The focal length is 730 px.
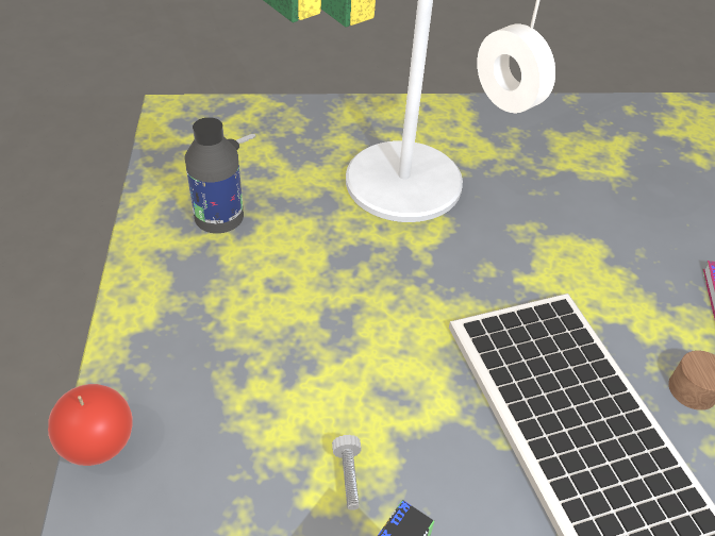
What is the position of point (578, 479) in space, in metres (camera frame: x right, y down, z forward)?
(0.180, 0.172, 0.602)

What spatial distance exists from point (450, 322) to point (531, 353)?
0.266ft

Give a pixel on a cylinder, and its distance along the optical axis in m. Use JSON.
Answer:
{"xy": [700, 380], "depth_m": 0.656}

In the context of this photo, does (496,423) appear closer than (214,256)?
Yes

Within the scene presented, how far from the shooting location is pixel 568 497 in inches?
23.28

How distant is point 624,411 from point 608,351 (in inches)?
2.66

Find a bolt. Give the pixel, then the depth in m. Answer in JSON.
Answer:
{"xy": [347, 452], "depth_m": 0.609}

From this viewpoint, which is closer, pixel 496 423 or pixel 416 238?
pixel 496 423

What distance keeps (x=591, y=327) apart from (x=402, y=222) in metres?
0.233

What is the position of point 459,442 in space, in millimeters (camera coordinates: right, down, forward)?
(88, 152, 638)

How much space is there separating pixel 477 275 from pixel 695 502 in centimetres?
29.3

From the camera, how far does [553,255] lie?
2.624 feet

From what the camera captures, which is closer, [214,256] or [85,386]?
[85,386]

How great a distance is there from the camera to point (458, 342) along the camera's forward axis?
0.707 meters

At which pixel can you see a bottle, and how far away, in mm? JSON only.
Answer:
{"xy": [214, 178], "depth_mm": 743}

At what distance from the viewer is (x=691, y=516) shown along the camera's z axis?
0.589 metres

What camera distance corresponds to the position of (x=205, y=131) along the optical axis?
2.369 feet

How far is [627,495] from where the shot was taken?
23.42 inches

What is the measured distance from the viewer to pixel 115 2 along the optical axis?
2.522m

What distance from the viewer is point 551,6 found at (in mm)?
2621
